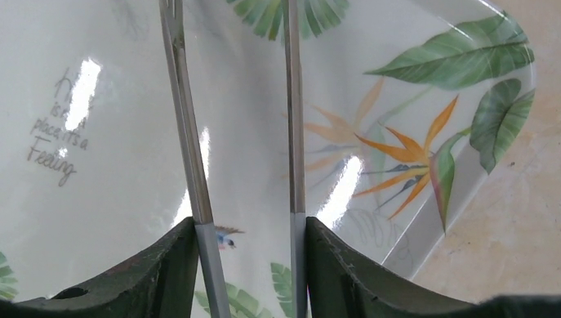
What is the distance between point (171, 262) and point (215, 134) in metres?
0.110

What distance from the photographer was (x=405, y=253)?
20.8cm

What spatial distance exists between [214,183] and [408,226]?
0.385 ft

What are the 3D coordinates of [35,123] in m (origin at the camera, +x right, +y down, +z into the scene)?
(-0.137, -0.020, 0.190)

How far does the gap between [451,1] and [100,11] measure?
0.590ft

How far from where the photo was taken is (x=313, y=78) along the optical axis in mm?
192

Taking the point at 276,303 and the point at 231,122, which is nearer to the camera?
the point at 231,122

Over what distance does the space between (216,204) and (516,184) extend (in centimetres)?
17.6

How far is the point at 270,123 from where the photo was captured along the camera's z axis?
7.69 inches

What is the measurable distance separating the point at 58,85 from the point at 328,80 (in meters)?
0.147

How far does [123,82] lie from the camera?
0.188m

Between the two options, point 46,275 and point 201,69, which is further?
point 46,275

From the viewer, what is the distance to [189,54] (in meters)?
0.186

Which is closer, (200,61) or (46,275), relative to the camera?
(200,61)

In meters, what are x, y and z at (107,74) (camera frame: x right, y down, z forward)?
(-0.093, -0.045, 0.186)

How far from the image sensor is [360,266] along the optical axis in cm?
9.2

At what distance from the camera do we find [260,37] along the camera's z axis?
0.611ft

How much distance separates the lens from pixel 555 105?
204 millimetres

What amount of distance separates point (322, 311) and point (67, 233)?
172mm

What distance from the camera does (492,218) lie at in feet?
0.712

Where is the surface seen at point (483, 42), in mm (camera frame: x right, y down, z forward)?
(105, -60, 191)
